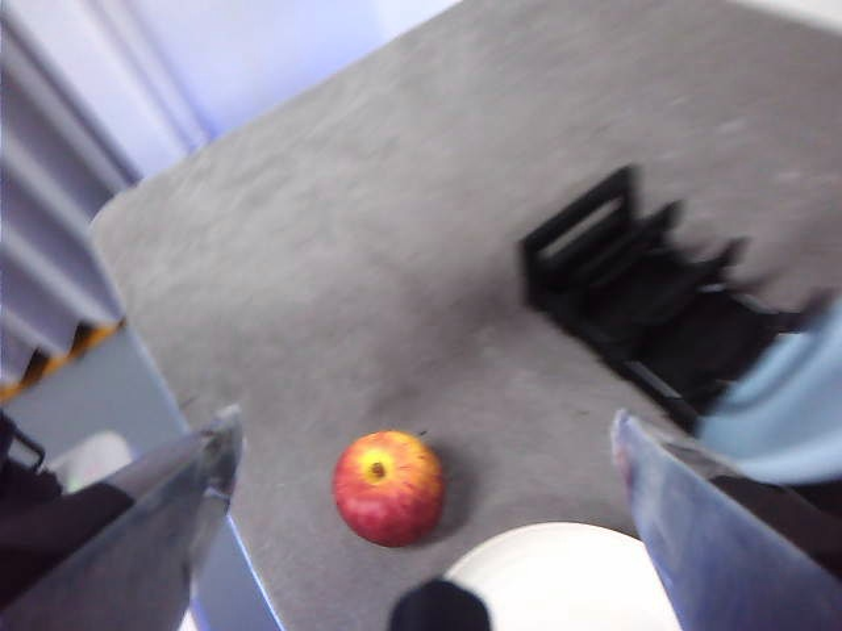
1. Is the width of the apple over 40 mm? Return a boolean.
true
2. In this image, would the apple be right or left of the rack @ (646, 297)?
left
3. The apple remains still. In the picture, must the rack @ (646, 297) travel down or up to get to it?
down
